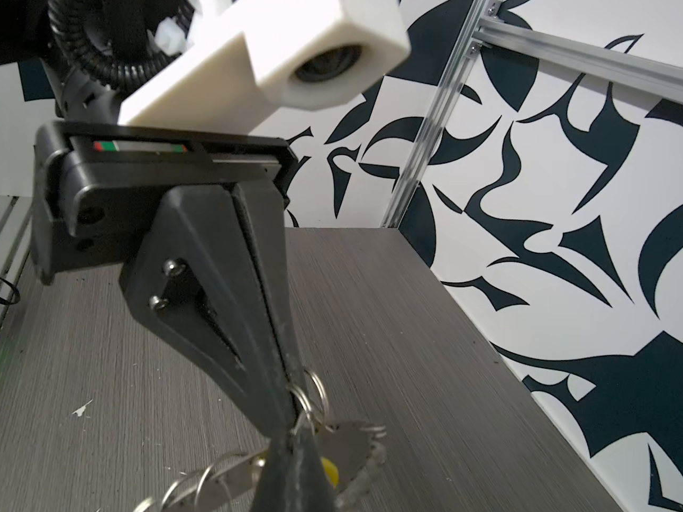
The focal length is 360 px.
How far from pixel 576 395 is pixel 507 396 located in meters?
0.094

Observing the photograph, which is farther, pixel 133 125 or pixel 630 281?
pixel 630 281

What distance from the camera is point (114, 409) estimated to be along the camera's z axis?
35.9cm

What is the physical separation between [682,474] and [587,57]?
49.7cm

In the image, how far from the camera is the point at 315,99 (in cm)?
9.8

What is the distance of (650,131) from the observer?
0.500 meters

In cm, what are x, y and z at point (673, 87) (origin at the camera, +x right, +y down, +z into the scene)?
(37.5, -18.3, 46.2)

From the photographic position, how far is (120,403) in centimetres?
36.6

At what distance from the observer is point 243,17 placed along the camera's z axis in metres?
0.079

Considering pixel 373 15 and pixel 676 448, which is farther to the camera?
pixel 676 448

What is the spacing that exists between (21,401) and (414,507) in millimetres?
429

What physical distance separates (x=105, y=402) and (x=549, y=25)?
0.793 meters

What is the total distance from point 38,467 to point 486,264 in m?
0.697

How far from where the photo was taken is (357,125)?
0.732m

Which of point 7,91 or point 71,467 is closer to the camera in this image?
point 71,467

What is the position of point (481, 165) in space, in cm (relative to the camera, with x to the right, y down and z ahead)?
(25.7, -16.2, 71.0)

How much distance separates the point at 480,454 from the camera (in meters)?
0.483

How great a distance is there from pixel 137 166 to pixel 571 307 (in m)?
0.630

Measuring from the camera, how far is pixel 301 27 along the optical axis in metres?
0.073

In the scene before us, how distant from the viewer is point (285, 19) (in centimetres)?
7.4

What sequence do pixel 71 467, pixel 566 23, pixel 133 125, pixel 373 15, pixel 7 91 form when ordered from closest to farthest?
pixel 373 15 → pixel 133 125 → pixel 71 467 → pixel 7 91 → pixel 566 23

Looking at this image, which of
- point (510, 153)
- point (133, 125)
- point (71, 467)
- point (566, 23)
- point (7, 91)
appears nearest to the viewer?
point (133, 125)

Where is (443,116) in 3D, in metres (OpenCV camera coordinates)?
(0.205, -0.277, 0.775)
